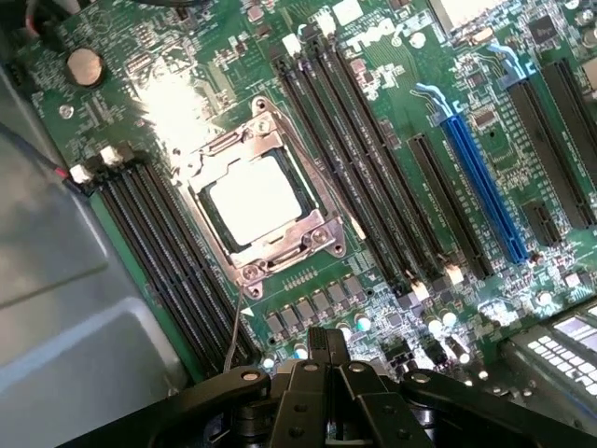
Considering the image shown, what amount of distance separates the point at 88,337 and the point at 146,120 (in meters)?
0.123

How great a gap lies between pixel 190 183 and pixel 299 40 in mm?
98

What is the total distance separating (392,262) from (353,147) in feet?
0.233

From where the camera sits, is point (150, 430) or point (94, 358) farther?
point (94, 358)

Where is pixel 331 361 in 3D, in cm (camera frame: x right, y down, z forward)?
(1.1, 4.4, 12.0)

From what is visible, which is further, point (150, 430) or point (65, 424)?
point (65, 424)

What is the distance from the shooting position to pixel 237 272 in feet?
0.722

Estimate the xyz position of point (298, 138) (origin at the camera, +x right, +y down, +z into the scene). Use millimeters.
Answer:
(0, -51, 210)

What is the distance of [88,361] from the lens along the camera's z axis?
0.171 m

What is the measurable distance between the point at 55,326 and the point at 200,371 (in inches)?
3.78

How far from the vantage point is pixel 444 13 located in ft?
0.633

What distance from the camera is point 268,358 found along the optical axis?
22.0cm

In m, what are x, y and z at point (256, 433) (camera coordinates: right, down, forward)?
(-0.011, 0.054, 0.096)

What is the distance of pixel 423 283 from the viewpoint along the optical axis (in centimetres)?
19.9

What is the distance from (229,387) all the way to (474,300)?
0.174m

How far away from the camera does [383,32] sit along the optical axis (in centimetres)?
20.2

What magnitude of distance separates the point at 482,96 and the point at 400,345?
15.1 cm

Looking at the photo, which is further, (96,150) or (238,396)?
(96,150)

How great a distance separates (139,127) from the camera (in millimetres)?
215

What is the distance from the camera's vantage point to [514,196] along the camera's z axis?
20.9cm

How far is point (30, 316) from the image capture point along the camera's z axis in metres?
0.150

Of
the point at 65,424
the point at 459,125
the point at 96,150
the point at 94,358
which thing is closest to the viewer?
the point at 65,424

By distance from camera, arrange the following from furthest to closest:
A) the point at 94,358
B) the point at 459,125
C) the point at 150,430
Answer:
the point at 459,125 → the point at 94,358 → the point at 150,430
